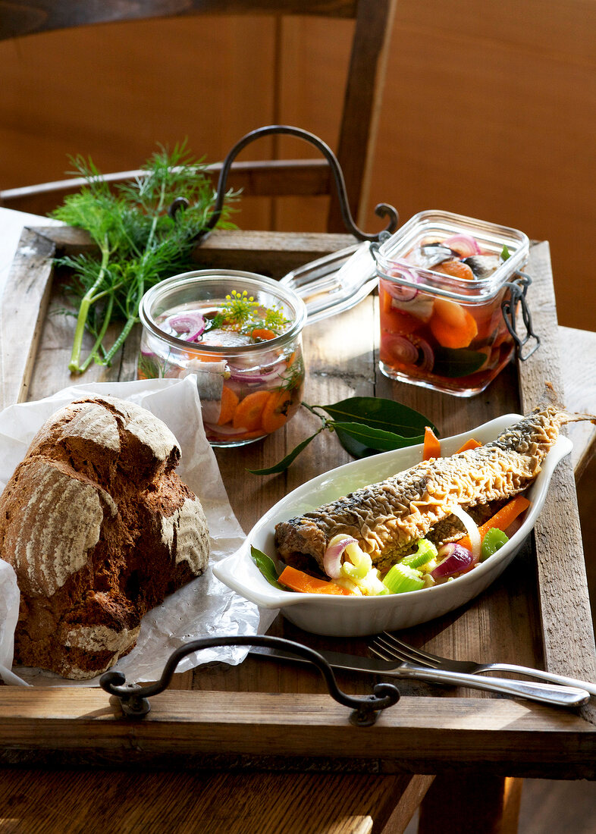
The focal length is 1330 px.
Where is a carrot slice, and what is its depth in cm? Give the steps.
Pixel: (500, 518)
Edges: (462, 547), (527, 500)
Apparent span = √((527 − 462)² + (547 − 500)²) = 80 px
True span ≈ 5.2 cm
Depth = focal length × true span ÷ apparent span = 1330 × 5.2 ÷ 80 = 86.5 cm
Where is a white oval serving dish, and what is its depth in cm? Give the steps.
Pixel: (391, 603)
Edges: (241, 594), (571, 446)
Apparent span = √((571 − 241)² + (594 − 446)²) = 362 px
True span ≈ 22.0 cm
Depth = focal length × true span ÷ apparent span = 1330 × 22.0 ÷ 362 = 80.8 cm
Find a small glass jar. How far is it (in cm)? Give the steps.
Pixel: (448, 301)
Edges: (435, 390), (460, 216)
Apparent span = √((460 − 435)² + (390 − 216)²) = 176 px
True span ≈ 13.3 cm
Depth = focal length × true span ÷ apparent span = 1330 × 13.3 ÷ 176 = 100.5 cm
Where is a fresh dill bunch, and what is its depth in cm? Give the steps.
Pixel: (132, 241)
Edges: (68, 366), (185, 144)
Apparent span = √((185 − 68)² + (366 − 144)²) = 251 px
True span ≈ 22.2 cm
Depth = focal length × true span ÷ apparent span = 1330 × 22.2 ÷ 251 = 117.6 cm
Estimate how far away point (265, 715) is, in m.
0.74
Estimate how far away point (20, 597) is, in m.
0.77
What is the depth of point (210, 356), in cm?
93.5
